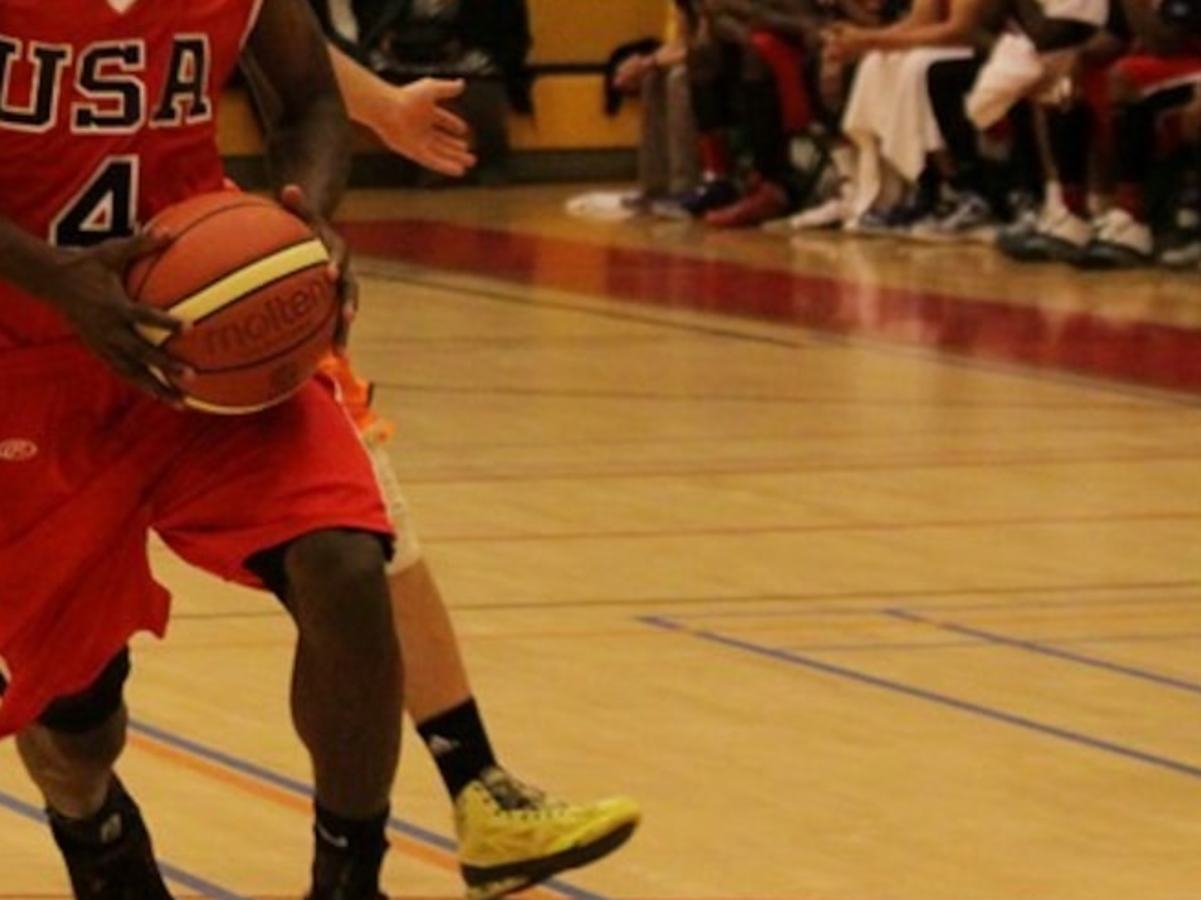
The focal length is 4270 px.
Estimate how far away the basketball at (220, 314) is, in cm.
492.2
